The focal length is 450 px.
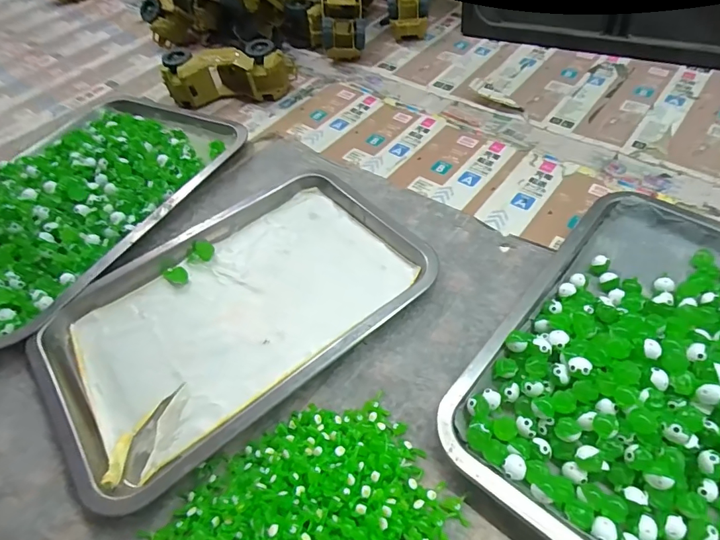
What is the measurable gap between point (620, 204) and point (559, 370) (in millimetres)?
200

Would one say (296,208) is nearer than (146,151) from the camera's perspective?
Yes

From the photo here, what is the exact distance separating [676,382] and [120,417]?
39.5cm

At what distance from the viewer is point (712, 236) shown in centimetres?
37.4

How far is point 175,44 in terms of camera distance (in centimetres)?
75.6

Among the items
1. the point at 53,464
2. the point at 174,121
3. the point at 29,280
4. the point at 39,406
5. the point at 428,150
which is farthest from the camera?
the point at 174,121

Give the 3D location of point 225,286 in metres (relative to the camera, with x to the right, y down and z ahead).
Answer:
(-0.123, 0.016, 0.422)

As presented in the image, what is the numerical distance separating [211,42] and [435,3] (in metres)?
0.389

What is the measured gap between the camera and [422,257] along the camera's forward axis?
15.68 inches

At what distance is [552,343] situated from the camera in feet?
1.056

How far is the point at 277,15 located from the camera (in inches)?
28.15

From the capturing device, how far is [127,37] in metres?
0.787

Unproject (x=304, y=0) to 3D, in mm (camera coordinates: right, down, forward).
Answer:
(-83, -406, 683)

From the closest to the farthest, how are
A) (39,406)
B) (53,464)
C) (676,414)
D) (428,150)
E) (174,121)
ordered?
(676,414), (53,464), (39,406), (428,150), (174,121)

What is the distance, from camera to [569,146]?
0.491 meters

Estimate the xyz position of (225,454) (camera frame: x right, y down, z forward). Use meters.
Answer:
(-0.094, 0.130, 0.322)

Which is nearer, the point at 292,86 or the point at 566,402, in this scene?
the point at 566,402

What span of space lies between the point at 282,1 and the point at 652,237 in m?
0.605

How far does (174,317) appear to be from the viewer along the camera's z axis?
407mm

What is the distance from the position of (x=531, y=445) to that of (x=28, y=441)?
36.5 centimetres

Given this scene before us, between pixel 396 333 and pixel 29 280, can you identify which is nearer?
pixel 396 333

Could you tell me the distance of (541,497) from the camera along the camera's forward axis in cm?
26.4

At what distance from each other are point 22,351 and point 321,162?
0.332 metres
